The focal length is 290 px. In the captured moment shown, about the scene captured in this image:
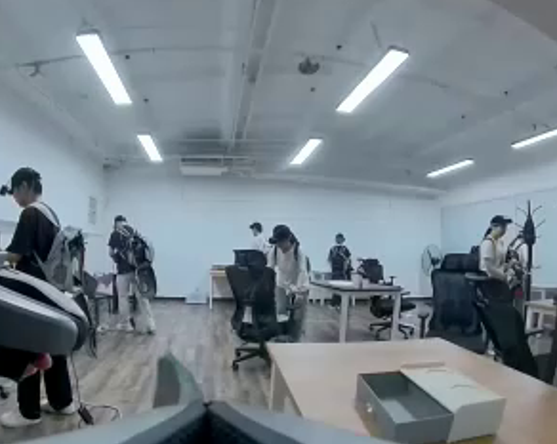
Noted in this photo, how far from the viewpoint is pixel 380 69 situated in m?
2.655

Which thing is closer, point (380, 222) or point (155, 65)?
point (155, 65)

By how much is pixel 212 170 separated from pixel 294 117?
6.122 feet

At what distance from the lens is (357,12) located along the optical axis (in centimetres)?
288.2

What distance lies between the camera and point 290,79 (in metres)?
4.011

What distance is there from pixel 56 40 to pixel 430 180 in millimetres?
7535

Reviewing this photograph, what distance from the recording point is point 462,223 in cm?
664.5

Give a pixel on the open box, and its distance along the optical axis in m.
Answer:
(441, 403), 0.527 m

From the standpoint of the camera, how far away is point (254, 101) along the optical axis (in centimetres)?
450.1

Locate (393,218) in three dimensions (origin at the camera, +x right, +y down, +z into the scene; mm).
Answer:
(2723, -121, 6918)

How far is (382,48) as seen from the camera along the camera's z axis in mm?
3450

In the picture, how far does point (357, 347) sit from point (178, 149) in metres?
5.211

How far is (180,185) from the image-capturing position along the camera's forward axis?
577.9cm

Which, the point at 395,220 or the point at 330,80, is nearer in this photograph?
the point at 330,80

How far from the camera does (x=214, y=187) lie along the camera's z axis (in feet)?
19.536

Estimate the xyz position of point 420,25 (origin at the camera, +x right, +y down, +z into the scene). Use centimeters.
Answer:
(169.8, -222.9, 303.3)

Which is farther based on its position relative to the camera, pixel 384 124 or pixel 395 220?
pixel 395 220

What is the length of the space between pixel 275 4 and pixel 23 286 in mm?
3181
